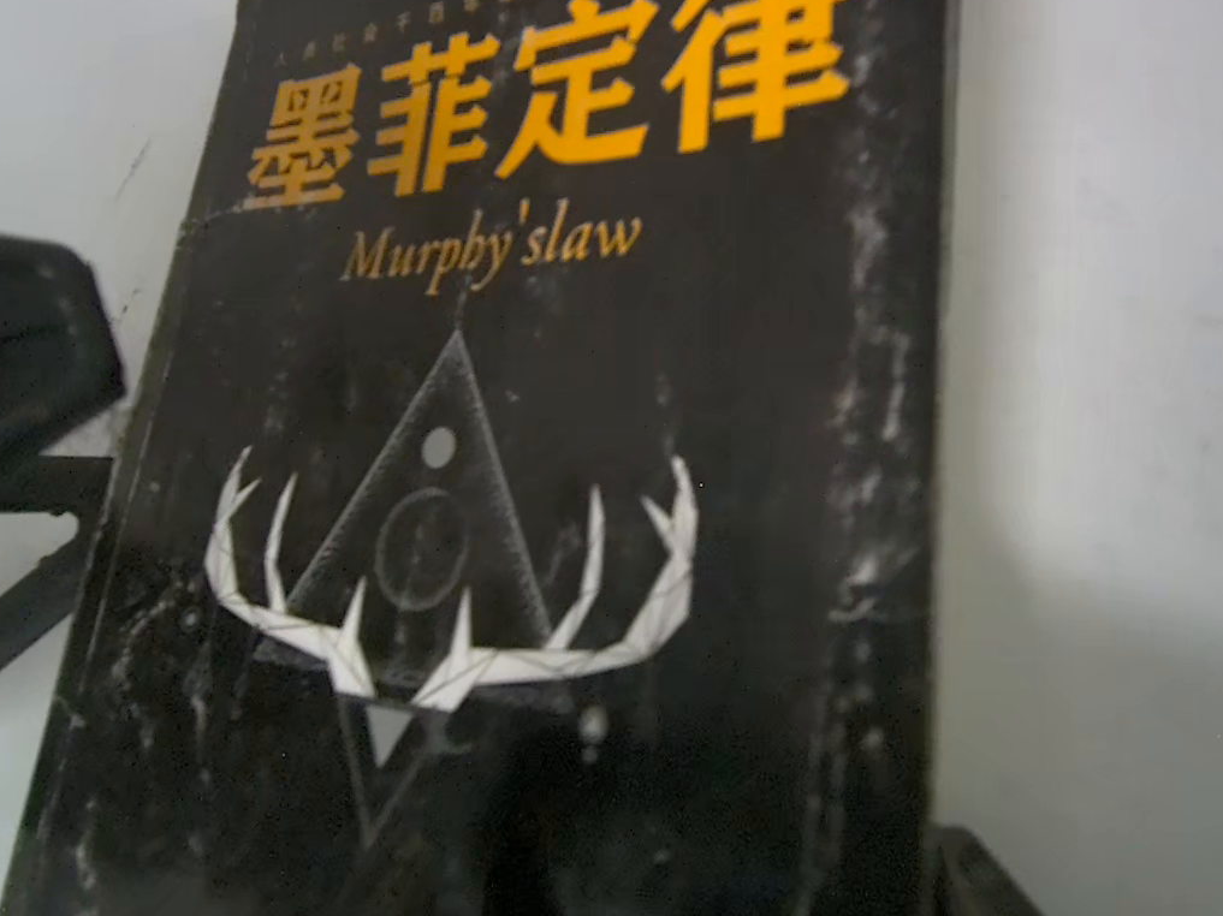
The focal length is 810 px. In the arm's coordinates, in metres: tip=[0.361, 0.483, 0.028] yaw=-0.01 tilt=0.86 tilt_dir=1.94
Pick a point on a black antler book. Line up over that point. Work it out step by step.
Black antler book: pixel (378, 604)
Going straight down, the gripper lands at: (659, 871)
Gap right in the image ≈ -0.044 m
Gap up in the image ≈ 0.030 m
Image right, in the arm's axes = (cos(yaw), sin(yaw)) = (cos(-0.01), sin(-0.01)) = (1.000, -0.010)
Image up, in the arm's axes = (-sin(yaw), cos(yaw)) = (0.010, 1.000)
Move = gap right * image right + gap up * image up = -0.044 * (1.000, -0.010) + 0.030 * (0.010, 1.000) = (-0.044, 0.030) m
Goal = tip + move = (0.361, 0.483) + (-0.044, 0.030) = (0.317, 0.513) m
Length of the move = sqrt((-0.044)^2 + 0.030^2) = 0.053 m
Lined up to begin with (within 0.02 m)? 0.053 >= 0.02, so no
